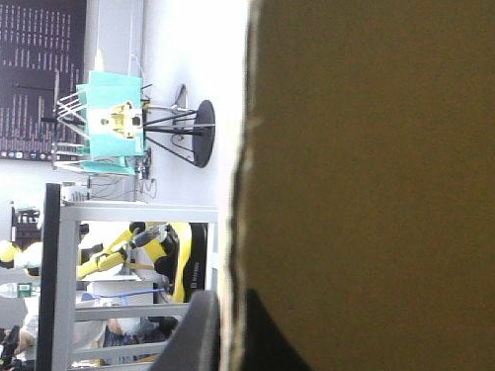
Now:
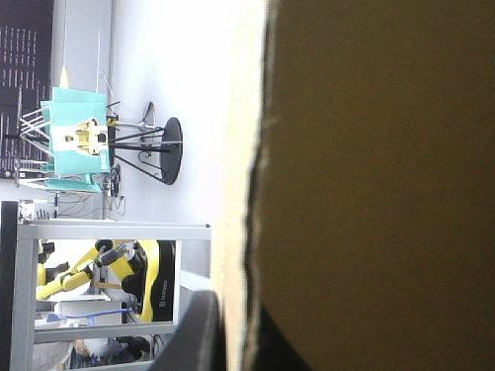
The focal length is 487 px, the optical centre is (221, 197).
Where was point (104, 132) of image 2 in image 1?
[138, 115]
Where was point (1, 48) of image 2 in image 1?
[36, 32]
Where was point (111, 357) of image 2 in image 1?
[142, 336]
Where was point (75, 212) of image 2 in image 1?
[107, 194]
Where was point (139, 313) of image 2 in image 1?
[171, 293]
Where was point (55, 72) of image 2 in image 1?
[89, 55]
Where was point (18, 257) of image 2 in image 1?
[61, 238]
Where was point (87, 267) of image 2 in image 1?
[121, 248]
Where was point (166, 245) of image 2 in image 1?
[198, 228]
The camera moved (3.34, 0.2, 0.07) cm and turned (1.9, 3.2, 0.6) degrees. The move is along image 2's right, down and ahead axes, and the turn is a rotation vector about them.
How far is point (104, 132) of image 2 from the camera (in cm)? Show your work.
Match in image 1: (138, 115)
Lens distortion: small
With the camera's turn undone = (138, 115) rotated by (-1.9, -3.2, -0.6) degrees = (109, 132)
Parallax in x = 109 − 104 = 5 px, too small to triangulate
Estimated depth ≈ 331.9 cm
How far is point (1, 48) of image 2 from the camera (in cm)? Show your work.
Match in image 1: (36, 32)
Lens distortion: small
With the camera's turn undone = (36, 32) rotated by (-1.9, -3.2, -0.6) degrees = (5, 48)
Parallax in x = 5 − 1 = 4 px, too small to triangulate
Estimated depth ≈ 450.7 cm
